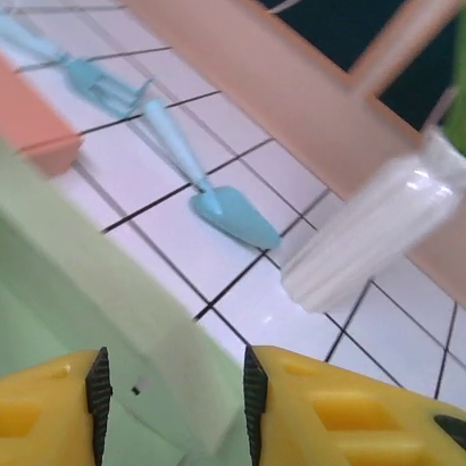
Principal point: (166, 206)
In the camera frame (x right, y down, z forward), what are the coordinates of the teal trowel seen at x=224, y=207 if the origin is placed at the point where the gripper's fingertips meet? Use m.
(0.055, -0.033, 0.348)
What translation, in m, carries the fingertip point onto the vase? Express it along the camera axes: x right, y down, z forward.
(0.173, -0.044, 0.221)
